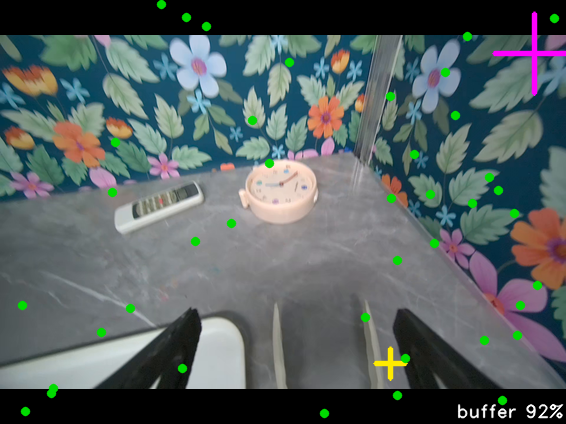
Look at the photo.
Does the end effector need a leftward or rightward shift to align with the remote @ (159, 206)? Left.
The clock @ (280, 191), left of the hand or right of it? Left.
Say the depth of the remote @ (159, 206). 13.2in.
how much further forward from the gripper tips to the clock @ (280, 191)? 9.8in.
